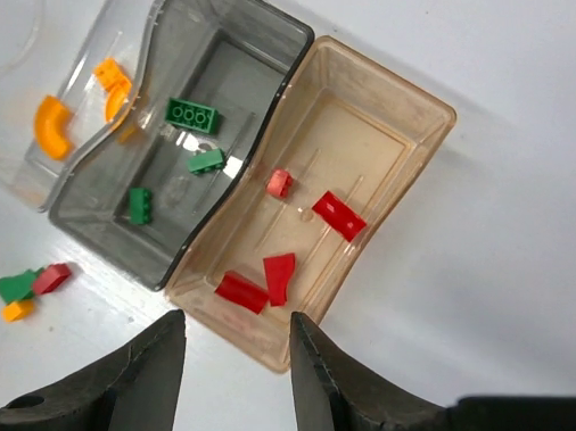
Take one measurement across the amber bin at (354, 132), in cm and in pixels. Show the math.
True size ≈ 16.0 cm
Opposite edges: (217, 333), (391, 73)
Apparent size = √((391 − 217)² + (333 − 73)²) = 313 px
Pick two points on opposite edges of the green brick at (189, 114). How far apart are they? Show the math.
True size ≈ 3.6 cm
Opposite edges: (166, 109), (218, 122)
Apparent size = √((218 − 166)² + (122 − 109)²) = 54 px
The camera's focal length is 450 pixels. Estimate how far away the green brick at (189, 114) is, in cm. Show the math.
Depth = focal length × true size / apparent size = 450 × 3.6 / 54 = 30.0 cm
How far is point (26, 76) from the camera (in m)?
0.318
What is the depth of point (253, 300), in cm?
29.2
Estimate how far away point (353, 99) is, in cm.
27.7
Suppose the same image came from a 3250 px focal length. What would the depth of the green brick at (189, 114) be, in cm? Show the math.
Depth = focal length × true size / apparent size = 3250 × 3.6 / 54 = 216.7 cm
